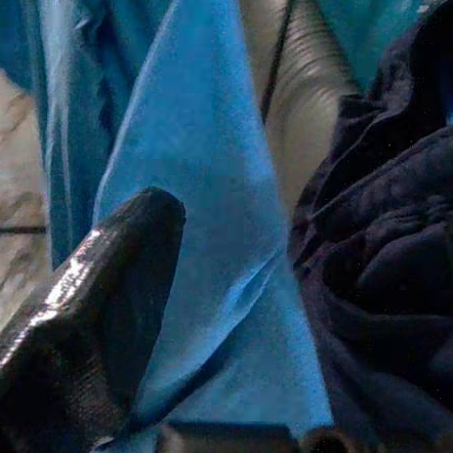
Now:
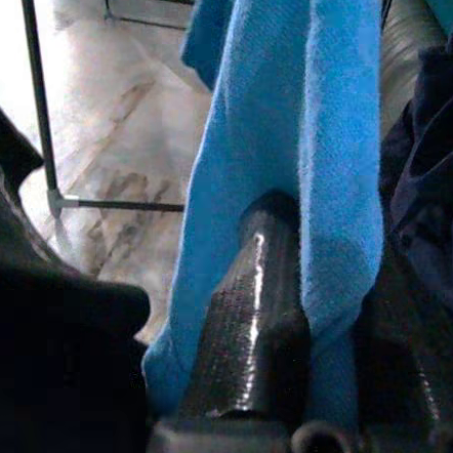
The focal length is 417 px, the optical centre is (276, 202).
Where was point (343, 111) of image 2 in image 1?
moved
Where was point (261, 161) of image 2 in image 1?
moved
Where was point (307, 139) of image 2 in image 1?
moved
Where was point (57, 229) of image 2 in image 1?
out of view
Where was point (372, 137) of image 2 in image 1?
moved
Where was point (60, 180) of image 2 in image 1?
out of view
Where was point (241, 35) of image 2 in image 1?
moved
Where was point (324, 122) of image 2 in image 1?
moved
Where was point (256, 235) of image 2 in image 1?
moved
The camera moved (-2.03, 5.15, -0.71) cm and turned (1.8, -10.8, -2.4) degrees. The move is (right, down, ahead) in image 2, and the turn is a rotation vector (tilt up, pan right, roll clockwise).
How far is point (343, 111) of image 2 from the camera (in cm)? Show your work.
Same point in image 1: it moved, so can't triangulate
Depth by eye ≈ 6.0 cm
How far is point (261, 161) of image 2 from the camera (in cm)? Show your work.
Same point in image 1: it moved, so can't triangulate
Depth by eye ≈ 9.4 cm
